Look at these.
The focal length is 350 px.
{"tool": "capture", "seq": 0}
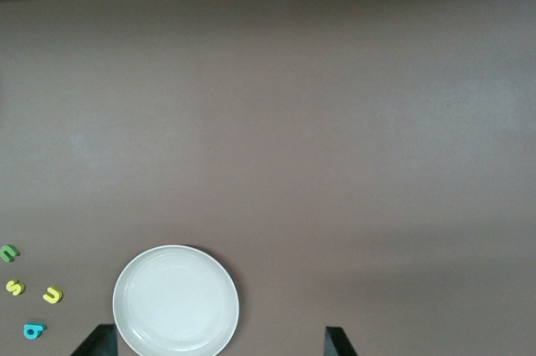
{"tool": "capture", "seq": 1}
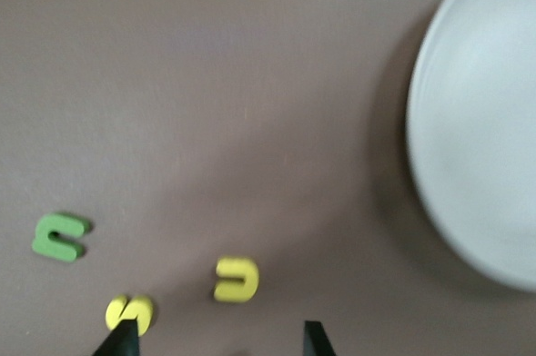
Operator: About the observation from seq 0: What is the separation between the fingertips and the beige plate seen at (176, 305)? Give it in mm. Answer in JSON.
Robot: {"result_mm": 428}
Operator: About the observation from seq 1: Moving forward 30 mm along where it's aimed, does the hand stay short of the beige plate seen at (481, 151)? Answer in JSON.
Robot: {"result": true}
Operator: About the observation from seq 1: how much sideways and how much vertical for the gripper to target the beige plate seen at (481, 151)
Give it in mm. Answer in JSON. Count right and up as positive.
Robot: {"right_mm": 151, "up_mm": 87}
